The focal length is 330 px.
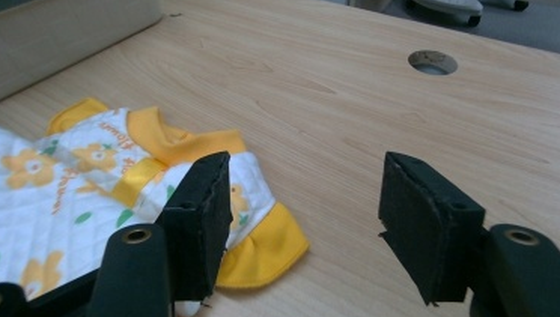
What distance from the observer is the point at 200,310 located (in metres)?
0.18

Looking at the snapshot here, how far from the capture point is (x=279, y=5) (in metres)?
0.45

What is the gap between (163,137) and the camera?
241 millimetres

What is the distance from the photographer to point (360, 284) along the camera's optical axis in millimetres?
185

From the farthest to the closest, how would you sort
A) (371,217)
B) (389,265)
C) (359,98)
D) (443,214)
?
(359,98)
(371,217)
(389,265)
(443,214)

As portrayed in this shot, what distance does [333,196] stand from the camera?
0.747ft

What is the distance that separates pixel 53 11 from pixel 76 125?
0.473 ft

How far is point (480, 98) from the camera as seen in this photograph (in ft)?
0.98

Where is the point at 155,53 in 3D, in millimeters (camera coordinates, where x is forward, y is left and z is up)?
(370, 142, 120)

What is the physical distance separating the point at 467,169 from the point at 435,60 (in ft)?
0.50

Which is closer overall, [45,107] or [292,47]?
[45,107]

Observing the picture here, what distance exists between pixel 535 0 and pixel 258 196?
51.27 inches

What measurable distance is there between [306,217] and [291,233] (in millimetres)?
24

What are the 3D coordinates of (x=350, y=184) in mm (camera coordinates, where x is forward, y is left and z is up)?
(235, -50, -18)

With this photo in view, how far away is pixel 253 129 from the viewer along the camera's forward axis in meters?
0.28

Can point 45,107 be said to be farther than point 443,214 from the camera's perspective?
Yes

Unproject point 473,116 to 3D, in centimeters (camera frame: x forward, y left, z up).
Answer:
(28.1, -16.6, 3.6)

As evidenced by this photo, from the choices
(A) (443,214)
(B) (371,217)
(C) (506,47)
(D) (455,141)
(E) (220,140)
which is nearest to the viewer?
(A) (443,214)

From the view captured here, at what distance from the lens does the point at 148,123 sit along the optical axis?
0.830 feet

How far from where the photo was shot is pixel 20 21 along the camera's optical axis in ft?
0.96

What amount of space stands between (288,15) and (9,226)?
374 mm

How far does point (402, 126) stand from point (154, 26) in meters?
0.33

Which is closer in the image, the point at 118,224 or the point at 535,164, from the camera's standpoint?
the point at 118,224
